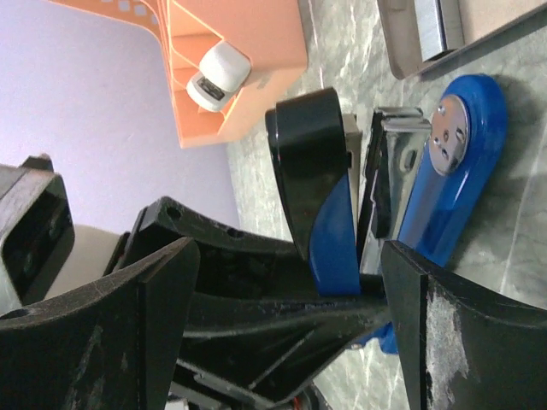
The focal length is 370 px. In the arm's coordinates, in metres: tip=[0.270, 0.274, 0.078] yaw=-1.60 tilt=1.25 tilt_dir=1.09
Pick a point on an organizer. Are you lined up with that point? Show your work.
Organizer: pixel (258, 25)
Where the gripper would land, going straight down: (433, 221)
Gap right in the picture ≈ -0.159 m
Gap up in the picture ≈ 0.082 m
Picture right, in the arm's axes = (cos(yaw), sin(yaw)) = (cos(-1.60), sin(-1.60)) = (-0.029, -1.000)
Picture up, in the arm's axes = (-sin(yaw), cos(yaw)) = (1.000, -0.029)
Move = gap right * picture right + gap up * picture up = -0.159 * (-0.029, -1.000) + 0.082 * (1.000, -0.029) = (0.087, 0.157) m
New position = tip + move = (0.270, 0.274) + (0.087, 0.157) = (0.357, 0.431) m
Distance to move = sqrt(0.087^2 + 0.157^2) = 0.179 m
Lined up (within 0.02 m)? 0.179 >= 0.02, so no
